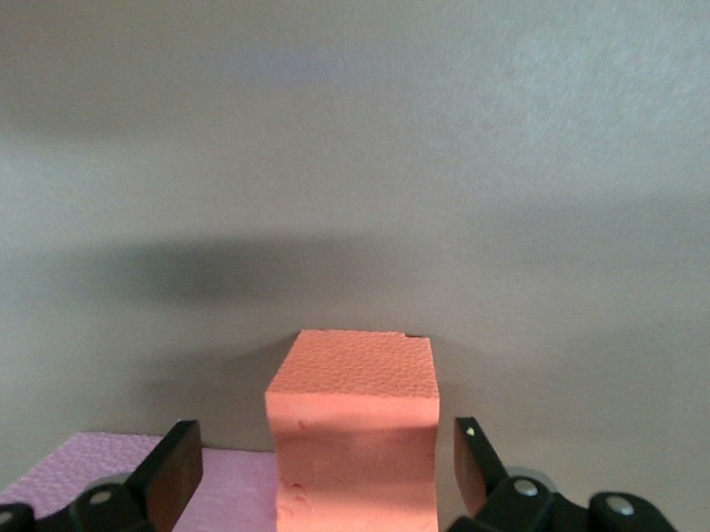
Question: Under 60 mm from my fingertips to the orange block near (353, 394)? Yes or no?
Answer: yes

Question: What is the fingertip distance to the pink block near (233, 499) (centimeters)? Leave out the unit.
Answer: 6.5

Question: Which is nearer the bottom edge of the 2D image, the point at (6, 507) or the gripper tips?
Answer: the point at (6, 507)

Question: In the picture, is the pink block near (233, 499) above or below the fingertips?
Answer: below

